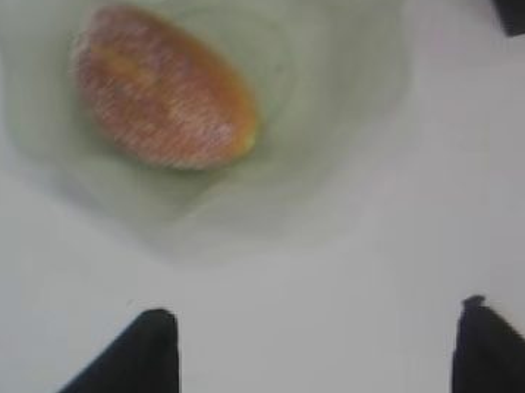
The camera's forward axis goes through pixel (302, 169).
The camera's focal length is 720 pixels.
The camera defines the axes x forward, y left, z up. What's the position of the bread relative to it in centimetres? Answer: (35.2, 7.1, 3.9)
